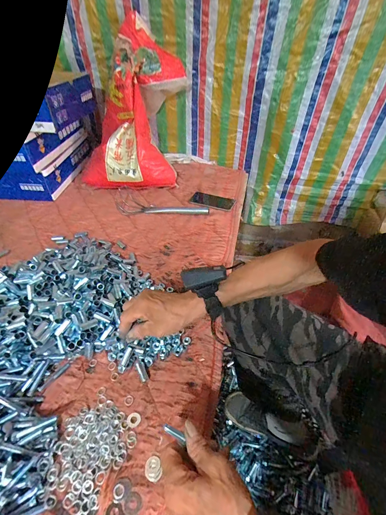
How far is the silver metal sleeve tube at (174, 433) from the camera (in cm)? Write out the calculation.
Endpoints: (164, 425), (185, 441)
True size ≈ 3.4 cm
Apparent size = sqrt((185 - 164)^2 + (441 - 425)^2) = 26 px
Focal length ≈ 260 px
Distance = focal length * true size / apparent size = 260 * 3.4 / 26 = 34.0 cm
